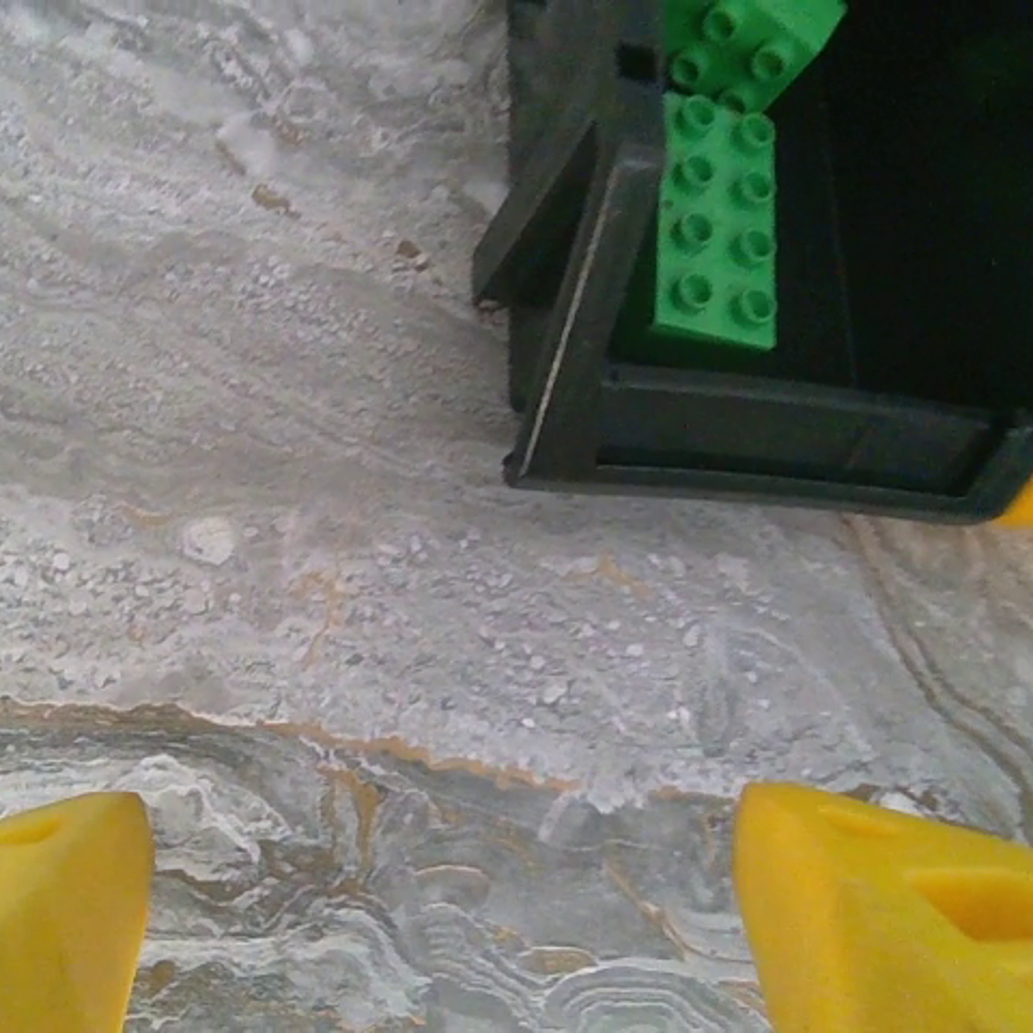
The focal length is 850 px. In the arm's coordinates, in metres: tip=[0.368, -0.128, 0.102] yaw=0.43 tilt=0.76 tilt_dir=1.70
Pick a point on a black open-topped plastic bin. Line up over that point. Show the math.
Black open-topped plastic bin: at (939, 356)
Where the gripper would land: (325, 797)
Offset right in the picture ≈ 0.141 m
Offset up in the picture ≈ 0.101 m
Picture right, in the arm's axes = (cos(yaw), sin(yaw)) = (cos(0.43), sin(0.43)) = (0.909, 0.417)
Picture up, in the arm's axes = (-sin(yaw), cos(yaw)) = (-0.417, 0.909)
Move = offset right * picture right + offset up * picture up = 0.141 * (0.909, 0.417) + 0.101 * (-0.417, 0.909) = (0.086, 0.151) m
Target = tip + move = (0.368, -0.128) + (0.086, 0.151) = (0.454, 0.023) m
Distance to move = sqrt(0.086^2 + 0.151^2) = 0.174 m
Lined up already (within 0.02 m)? 0.174 >= 0.02, so no
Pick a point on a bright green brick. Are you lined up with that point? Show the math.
Bright green brick: at (713, 246)
Where the gripper would land: (325, 797)
Offset right in the picture ≈ 0.085 m
Offset up in the picture ≈ 0.126 m
Picture right, in the arm's axes = (cos(yaw), sin(yaw)) = (cos(0.43), sin(0.43)) = (0.909, 0.417)
Picture up, in the arm's axes = (-sin(yaw), cos(yaw)) = (-0.417, 0.909)
Move = offset right * picture right + offset up * picture up = 0.085 * (0.909, 0.417) + 0.126 * (-0.417, 0.909) = (0.025, 0.150) m
Target = tip + move = (0.368, -0.128) + (0.025, 0.150) = (0.393, 0.022) m
Distance to move = sqrt(0.025^2 + 0.150^2) = 0.152 m
Lined up (within 0.02 m)? 0.152 >= 0.02, so no
